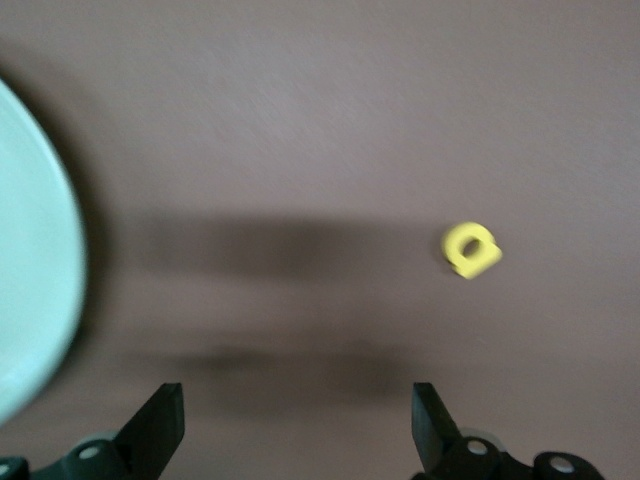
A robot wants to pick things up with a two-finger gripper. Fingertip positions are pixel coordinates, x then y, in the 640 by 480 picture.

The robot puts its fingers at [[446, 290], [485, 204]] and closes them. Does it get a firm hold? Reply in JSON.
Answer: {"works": true}

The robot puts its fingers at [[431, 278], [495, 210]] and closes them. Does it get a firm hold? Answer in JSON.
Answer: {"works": true}

